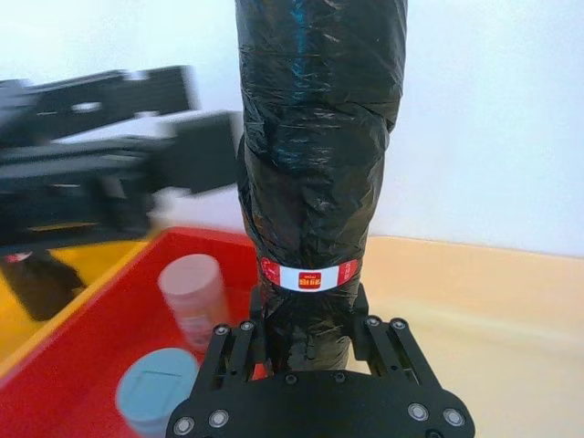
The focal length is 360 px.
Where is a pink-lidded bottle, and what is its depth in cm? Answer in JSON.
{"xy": [192, 286], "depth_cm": 29.3}
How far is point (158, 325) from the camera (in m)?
0.365
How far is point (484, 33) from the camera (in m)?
0.213
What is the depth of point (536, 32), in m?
0.203
